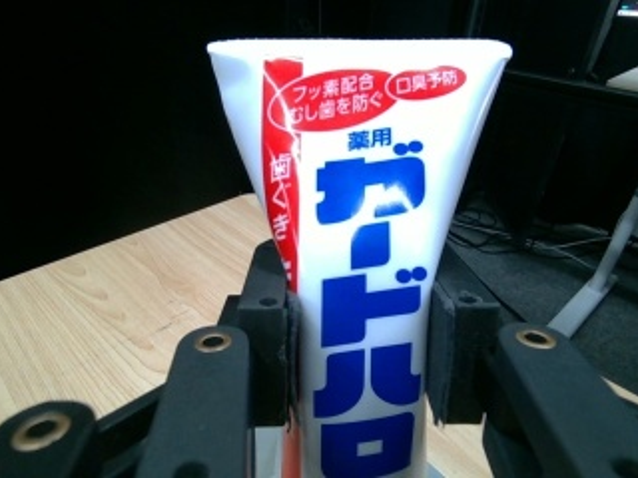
- i need the depth for the tube located at <361, 247>
Report lengths in centimeters.
- around 7.9 cm
- Between point <316, 160> and point <371, 405>, how far is it, in centimeters?
- around 4.8 cm
- I'd like to know which is nearer the camera: point <495, 184> or point <331, 273>.
- point <331, 273>
- What depth would a depth sensor at the camera report for point <561, 40>, in centimeters?
- around 144.5 cm
- Tell me the distance from the camera to point <371, 405>. Report lengths in centimeters.
- around 8.4 cm
- So how far away from us is point <314, 239> in this picture, in centimeters?
- around 7.8 cm
- How far does point <331, 273> sit from the tube located at <361, 247>, in centimeters?
- around 0.7 cm
